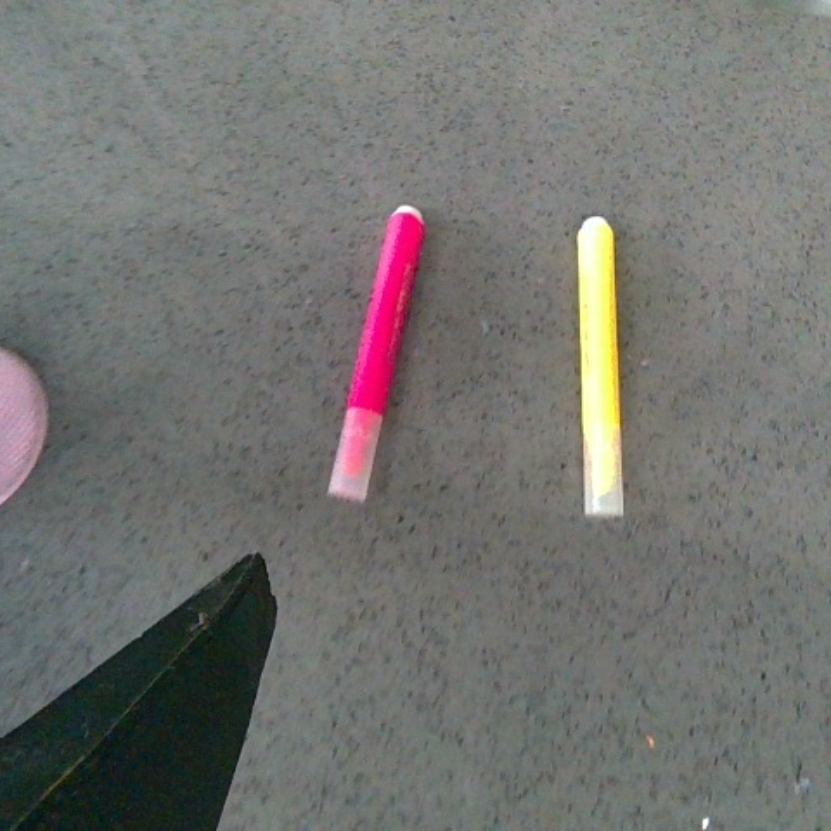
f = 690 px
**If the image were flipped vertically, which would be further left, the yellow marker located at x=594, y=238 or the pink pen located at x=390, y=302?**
the pink pen

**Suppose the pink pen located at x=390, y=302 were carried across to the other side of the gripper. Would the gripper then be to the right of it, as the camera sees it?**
no

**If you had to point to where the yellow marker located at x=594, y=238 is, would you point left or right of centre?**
right

